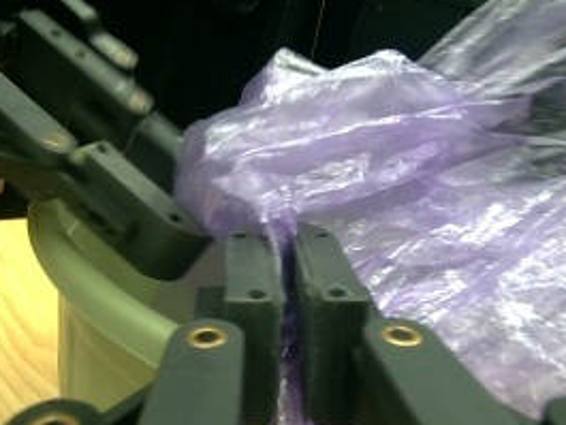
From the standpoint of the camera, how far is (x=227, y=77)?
155.7 centimetres

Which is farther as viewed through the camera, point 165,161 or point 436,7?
point 436,7

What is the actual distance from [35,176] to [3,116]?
0.017 m

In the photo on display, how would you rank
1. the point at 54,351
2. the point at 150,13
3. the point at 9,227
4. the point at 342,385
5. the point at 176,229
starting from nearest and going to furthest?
1. the point at 342,385
2. the point at 176,229
3. the point at 54,351
4. the point at 9,227
5. the point at 150,13

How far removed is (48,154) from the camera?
0.382 feet

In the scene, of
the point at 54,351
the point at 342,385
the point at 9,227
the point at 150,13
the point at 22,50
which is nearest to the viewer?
the point at 342,385

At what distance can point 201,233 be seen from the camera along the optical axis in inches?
4.31

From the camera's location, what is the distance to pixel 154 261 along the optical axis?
113 millimetres

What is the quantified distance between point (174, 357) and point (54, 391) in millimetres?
316

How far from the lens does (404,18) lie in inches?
59.35

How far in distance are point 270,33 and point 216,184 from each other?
1.488 metres

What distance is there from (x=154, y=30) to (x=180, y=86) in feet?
0.654

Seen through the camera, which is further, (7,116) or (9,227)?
(9,227)

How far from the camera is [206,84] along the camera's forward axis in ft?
5.070

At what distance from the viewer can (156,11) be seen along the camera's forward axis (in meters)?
1.326

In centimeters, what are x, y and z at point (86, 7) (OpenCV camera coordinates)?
(-6.9, -7.2, 15.8)

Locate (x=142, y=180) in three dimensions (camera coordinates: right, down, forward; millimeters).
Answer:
(-36, -8, 116)

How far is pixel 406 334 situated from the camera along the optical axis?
68 mm

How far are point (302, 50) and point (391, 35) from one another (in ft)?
0.953

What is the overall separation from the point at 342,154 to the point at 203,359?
75 millimetres

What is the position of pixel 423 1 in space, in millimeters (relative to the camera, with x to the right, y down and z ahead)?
(424, -643, 1474)

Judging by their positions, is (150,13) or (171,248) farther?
(150,13)

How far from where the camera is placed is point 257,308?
74 mm
